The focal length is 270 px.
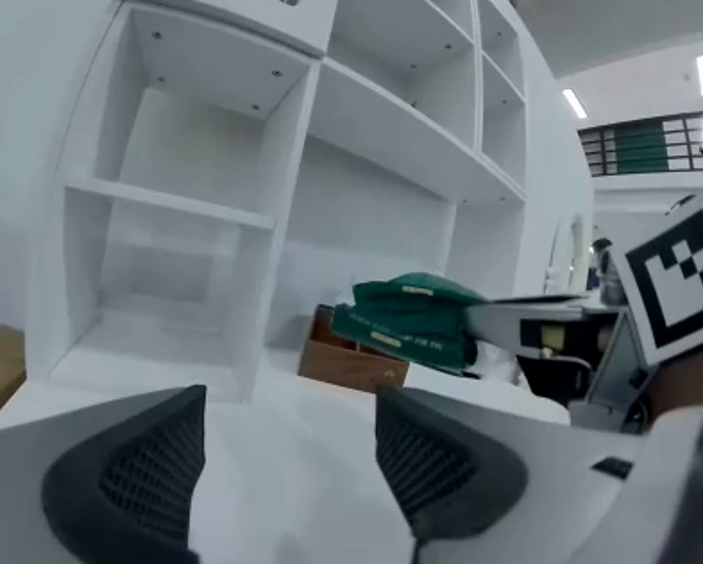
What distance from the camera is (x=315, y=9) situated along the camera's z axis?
0.283 m

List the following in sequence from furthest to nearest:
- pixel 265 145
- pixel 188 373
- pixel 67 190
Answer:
pixel 265 145, pixel 188 373, pixel 67 190

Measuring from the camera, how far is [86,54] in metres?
0.148

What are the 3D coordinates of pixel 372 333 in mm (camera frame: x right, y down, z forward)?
(21, 50, 265)

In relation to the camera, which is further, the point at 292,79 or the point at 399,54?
the point at 399,54

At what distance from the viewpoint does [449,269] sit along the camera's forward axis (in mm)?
927

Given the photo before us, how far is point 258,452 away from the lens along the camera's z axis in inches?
10.03

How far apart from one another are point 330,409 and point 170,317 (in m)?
0.355

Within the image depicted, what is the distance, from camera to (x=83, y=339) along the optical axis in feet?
0.948

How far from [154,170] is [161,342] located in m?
0.362

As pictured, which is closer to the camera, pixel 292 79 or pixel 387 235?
pixel 292 79

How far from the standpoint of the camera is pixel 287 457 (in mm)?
263

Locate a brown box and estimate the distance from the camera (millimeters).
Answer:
[342, 360], 479 millimeters

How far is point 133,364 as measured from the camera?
30.1 cm

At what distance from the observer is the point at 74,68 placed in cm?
14.4

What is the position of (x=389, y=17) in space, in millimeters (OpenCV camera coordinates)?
(125, -617, 485)

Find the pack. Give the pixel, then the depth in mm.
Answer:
[414, 314], 264 mm

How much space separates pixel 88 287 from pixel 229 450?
0.340 m

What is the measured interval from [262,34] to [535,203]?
0.835 m
